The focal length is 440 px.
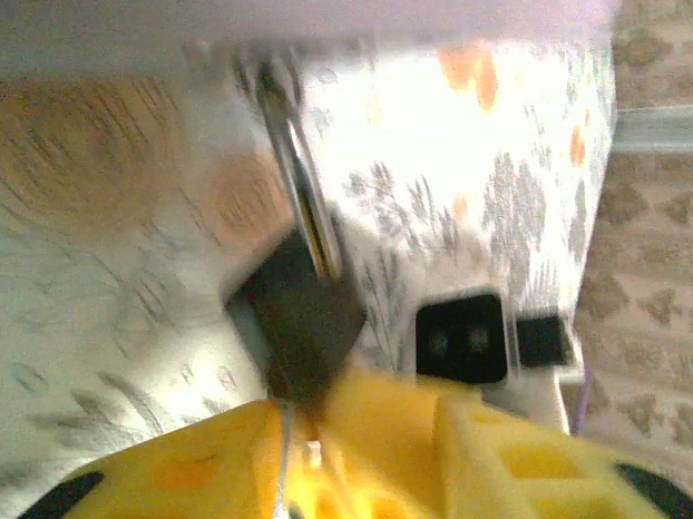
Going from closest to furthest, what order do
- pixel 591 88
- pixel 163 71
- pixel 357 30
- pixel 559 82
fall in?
pixel 163 71 → pixel 357 30 → pixel 559 82 → pixel 591 88

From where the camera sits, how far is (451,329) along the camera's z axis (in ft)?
0.626

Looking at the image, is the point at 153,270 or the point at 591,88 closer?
the point at 153,270

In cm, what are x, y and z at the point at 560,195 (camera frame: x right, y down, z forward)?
(20.4, -6.1, 41.0)

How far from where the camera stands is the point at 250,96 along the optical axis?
0.366 ft

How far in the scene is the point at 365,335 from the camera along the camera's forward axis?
173 millimetres

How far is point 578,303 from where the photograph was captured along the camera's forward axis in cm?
62.7

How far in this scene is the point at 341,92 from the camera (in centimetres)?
13.9

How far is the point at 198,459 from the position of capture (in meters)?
0.071

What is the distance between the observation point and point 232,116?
0.355 ft

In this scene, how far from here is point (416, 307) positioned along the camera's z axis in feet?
0.674

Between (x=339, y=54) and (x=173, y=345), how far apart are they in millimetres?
99

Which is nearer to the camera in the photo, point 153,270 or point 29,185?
point 29,185

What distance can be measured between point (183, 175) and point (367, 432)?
0.071 m

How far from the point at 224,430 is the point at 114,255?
44mm

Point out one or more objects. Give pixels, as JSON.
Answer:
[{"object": "thin metal shackle", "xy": [299, 203]}]

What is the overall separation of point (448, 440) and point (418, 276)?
0.417 feet

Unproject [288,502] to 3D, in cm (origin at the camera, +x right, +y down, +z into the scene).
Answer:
(-1.5, 6.2, 11.0)
